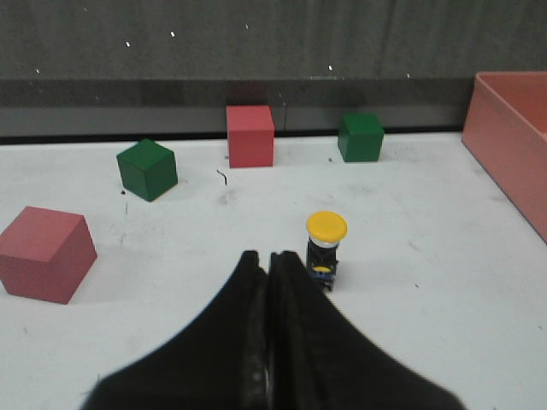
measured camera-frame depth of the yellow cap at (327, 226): 15 in
